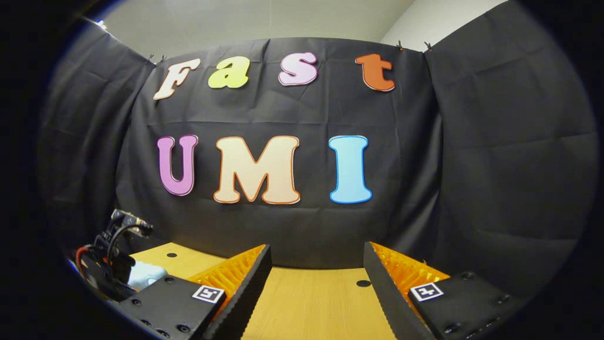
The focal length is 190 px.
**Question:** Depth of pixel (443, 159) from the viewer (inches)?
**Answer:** Looks like 28.5 in.

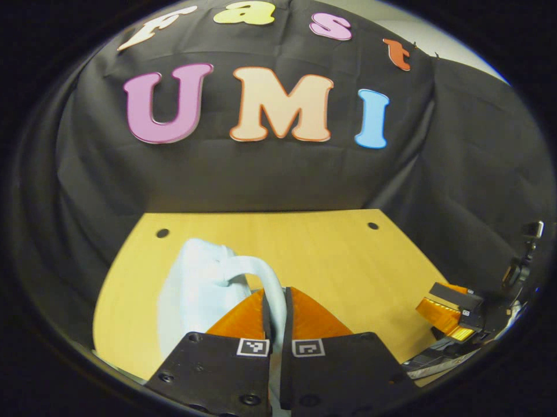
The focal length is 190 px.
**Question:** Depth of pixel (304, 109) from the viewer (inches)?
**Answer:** Looks like 21.8 in.

